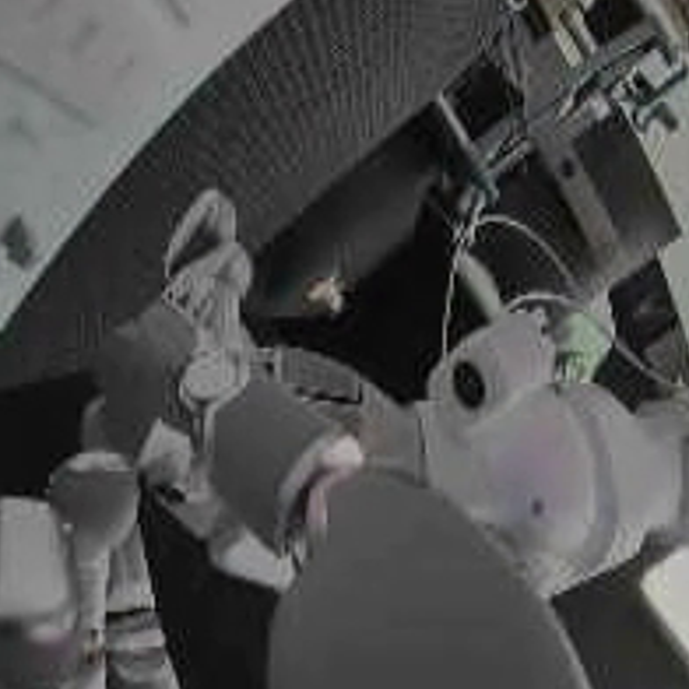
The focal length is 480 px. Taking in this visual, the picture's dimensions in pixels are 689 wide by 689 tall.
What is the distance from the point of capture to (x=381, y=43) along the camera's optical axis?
1.421ft

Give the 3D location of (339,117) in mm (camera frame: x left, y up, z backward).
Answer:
(-2, 196, -514)

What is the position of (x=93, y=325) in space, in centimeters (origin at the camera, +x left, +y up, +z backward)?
(26.3, 2.8, -46.5)

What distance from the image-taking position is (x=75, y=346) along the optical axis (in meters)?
0.470

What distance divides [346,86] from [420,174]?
1062 mm

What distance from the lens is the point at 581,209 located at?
3.838ft

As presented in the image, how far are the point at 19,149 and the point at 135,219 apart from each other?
0.544ft

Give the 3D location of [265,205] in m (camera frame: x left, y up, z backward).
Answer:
(0.090, 0.138, -0.583)

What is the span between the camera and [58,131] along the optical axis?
0.724ft

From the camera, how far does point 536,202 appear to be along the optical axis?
4.155 feet

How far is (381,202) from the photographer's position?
4.828 feet

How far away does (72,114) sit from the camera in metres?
0.220

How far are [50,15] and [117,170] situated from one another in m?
0.143

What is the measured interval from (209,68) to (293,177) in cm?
28.6

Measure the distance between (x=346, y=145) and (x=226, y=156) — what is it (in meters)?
0.236

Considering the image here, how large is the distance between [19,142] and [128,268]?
9.21 inches

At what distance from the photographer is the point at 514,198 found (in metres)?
1.286

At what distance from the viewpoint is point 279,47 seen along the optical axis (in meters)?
0.328
